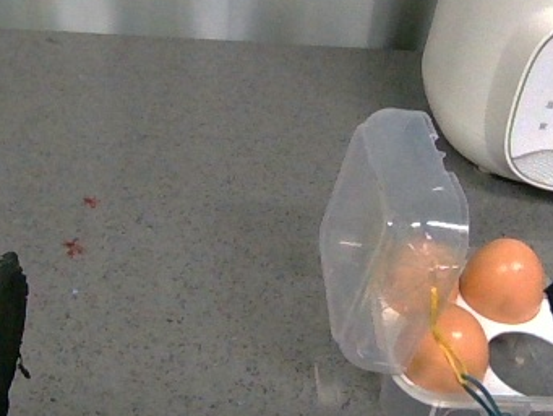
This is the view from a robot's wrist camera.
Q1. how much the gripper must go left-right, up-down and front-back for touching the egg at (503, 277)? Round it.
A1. Right: 13 centimetres / down: 16 centimetres / forward: 17 centimetres

